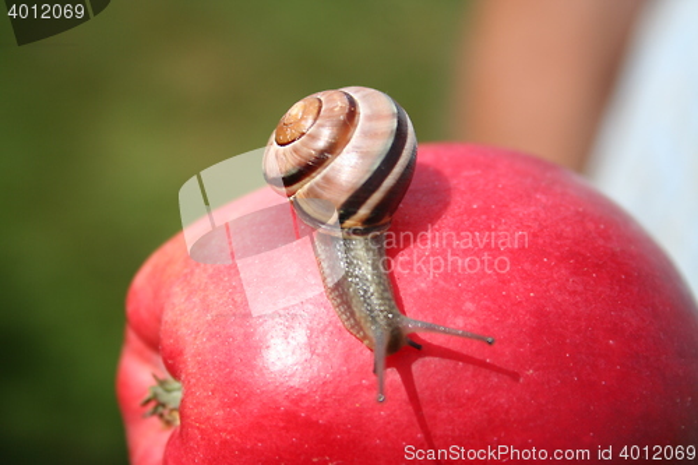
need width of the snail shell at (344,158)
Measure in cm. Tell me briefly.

Just about 2.0 centimeters.

